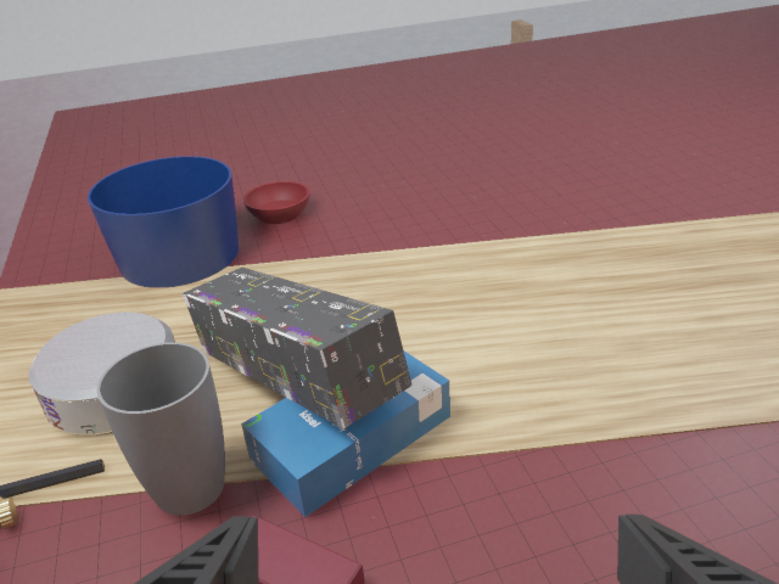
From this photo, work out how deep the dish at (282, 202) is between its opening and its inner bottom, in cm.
1.5
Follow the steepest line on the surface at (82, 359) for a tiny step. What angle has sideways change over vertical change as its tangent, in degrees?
90
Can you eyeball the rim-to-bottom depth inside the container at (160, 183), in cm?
6.2
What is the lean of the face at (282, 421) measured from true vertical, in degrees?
90
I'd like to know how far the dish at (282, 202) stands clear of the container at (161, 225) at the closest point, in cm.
2.2
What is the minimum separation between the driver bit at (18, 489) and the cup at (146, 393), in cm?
3.3
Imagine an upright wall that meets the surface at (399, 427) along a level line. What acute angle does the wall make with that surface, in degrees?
0
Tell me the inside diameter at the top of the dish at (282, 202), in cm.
5.6
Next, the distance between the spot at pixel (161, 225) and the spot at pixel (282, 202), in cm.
16.3
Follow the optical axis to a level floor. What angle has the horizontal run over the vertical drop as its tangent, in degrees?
57
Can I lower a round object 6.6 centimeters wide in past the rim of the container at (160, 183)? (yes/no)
yes
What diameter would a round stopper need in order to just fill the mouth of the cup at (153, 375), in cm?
4.9
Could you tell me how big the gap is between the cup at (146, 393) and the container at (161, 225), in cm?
18.2
